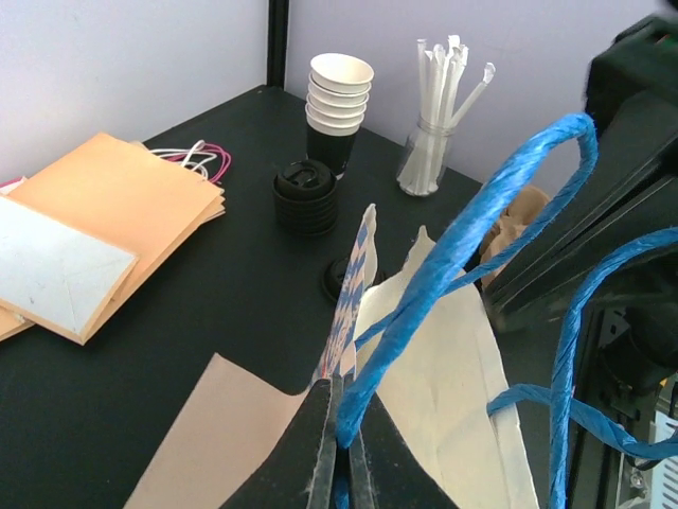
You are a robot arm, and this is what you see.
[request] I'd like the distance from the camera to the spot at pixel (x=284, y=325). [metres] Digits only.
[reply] 0.487
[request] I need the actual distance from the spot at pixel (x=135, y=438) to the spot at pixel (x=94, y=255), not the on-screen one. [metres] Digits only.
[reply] 0.202
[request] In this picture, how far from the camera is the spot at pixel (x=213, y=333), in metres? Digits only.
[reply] 0.465
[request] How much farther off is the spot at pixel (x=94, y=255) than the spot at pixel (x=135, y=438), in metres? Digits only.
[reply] 0.073
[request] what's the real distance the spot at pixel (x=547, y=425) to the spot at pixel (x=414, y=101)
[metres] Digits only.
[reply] 0.586
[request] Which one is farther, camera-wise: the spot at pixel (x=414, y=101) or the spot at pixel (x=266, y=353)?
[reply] spot at pixel (x=414, y=101)
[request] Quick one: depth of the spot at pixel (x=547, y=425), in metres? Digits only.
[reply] 0.451
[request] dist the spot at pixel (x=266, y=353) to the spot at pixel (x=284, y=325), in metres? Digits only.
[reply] 0.042
